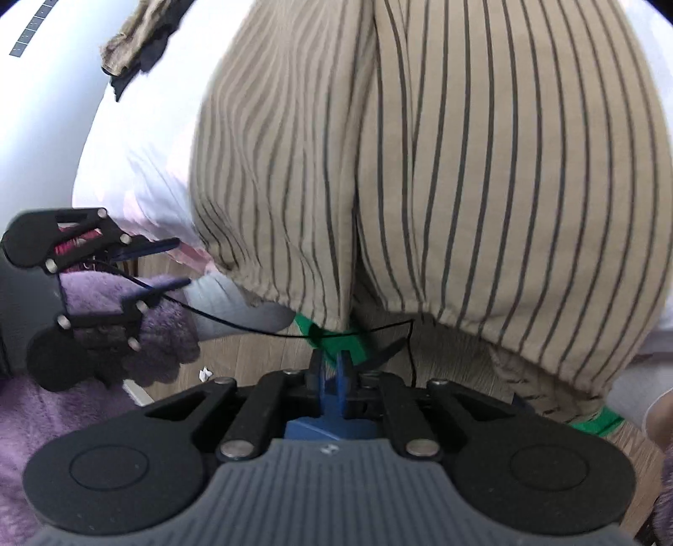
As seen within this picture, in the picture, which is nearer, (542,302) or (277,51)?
(542,302)

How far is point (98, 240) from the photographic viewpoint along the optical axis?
169 mm

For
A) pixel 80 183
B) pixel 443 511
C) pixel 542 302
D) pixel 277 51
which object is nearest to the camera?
pixel 443 511

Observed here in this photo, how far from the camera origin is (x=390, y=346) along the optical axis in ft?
1.93

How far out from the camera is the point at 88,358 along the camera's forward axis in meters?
0.15

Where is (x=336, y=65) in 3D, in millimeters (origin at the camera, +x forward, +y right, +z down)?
(129, 1, -109)

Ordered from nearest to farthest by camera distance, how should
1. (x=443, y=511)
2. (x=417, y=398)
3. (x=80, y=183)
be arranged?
(x=443, y=511), (x=417, y=398), (x=80, y=183)

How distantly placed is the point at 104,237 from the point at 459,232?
21.6 cm

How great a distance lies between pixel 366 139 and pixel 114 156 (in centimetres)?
43.0

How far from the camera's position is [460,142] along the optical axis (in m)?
0.11

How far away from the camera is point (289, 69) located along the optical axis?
6.12 inches

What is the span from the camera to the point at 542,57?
0.290 feet

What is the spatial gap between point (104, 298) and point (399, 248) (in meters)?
0.19

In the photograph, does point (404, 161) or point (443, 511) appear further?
point (404, 161)

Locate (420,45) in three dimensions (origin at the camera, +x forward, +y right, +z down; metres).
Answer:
(0.120, 0.043, -0.120)

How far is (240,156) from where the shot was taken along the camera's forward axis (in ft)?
0.56

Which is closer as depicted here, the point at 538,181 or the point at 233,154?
the point at 538,181

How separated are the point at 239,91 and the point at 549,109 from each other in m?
0.18

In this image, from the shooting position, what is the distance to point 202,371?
0.93m

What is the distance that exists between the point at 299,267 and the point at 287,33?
0.529 ft

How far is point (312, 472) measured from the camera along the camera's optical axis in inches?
1.96

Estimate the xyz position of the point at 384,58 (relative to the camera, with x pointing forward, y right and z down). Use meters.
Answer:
(0.128, 0.025, -0.114)

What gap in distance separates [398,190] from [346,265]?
1.64 inches
